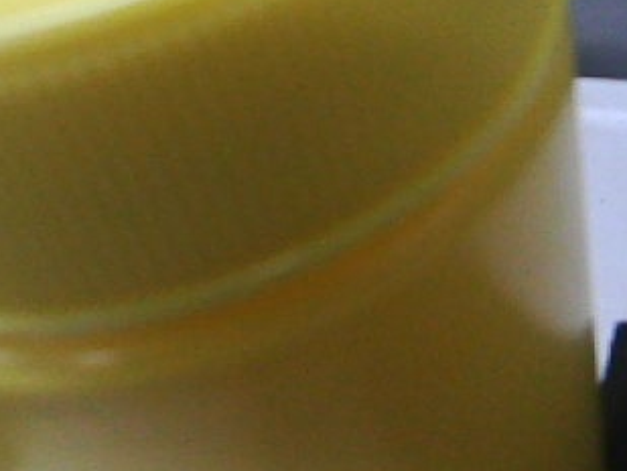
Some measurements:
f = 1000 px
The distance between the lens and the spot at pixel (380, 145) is 8.0 centimetres.
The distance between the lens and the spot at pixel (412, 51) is 8.4 centimetres.
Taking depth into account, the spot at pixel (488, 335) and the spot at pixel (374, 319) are 1.9 centimetres apart.
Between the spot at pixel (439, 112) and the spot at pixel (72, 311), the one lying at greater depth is the spot at pixel (439, 112).
